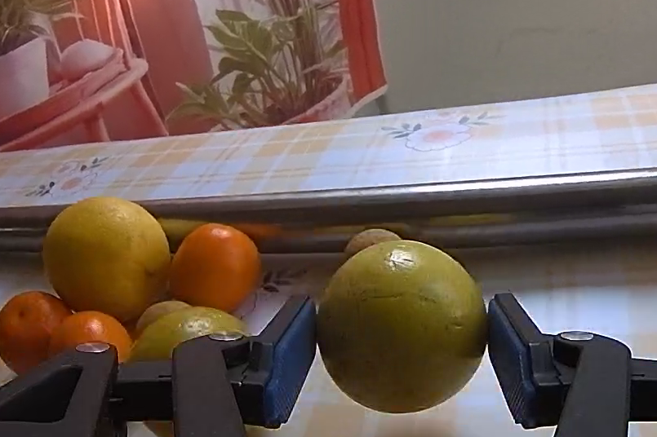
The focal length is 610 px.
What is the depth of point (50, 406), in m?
0.074
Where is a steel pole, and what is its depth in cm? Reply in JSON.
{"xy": [512, 196], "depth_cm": 23.2}
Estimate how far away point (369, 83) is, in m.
1.211
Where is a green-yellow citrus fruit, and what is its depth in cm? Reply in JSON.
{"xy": [402, 327], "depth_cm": 12.3}
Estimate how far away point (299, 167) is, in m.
0.352
